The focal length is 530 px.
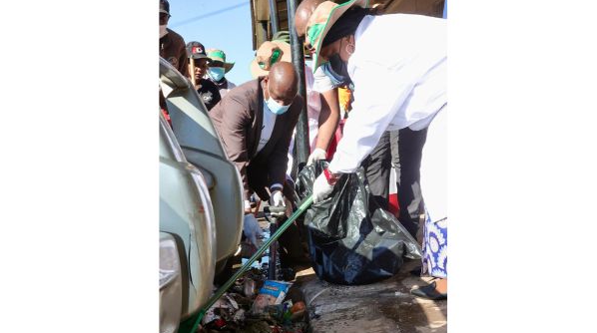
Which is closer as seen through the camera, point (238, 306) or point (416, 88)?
point (416, 88)

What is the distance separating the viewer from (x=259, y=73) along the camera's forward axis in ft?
16.1

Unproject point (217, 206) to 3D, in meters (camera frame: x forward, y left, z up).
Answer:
(1.56, 0.24, -0.12)

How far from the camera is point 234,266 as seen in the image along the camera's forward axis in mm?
3571

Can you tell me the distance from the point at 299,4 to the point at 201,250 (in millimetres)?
2789

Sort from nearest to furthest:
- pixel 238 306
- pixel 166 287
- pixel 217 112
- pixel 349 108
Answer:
pixel 166 287
pixel 238 306
pixel 217 112
pixel 349 108

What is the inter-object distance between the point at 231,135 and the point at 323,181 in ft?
2.30

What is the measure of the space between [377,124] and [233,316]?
1163 mm

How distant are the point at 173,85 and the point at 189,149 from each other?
0.20 m

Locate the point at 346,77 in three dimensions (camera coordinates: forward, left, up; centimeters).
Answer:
(268, -25, 45)

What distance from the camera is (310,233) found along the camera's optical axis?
9.92 feet

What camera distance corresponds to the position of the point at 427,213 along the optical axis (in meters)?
2.38

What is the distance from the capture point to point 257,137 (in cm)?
324

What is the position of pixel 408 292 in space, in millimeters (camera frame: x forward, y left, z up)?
(2755, -578, -662)

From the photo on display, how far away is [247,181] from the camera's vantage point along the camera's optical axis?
3259 millimetres

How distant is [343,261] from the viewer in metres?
2.93

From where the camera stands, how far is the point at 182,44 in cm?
377

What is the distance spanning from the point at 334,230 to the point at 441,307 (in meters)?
0.73

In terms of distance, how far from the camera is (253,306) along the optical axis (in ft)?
8.94

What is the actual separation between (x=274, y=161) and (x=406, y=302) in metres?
1.34

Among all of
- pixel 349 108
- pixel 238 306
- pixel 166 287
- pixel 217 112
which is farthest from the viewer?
pixel 349 108

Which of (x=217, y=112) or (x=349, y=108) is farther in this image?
(x=349, y=108)

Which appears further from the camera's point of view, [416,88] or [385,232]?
[385,232]
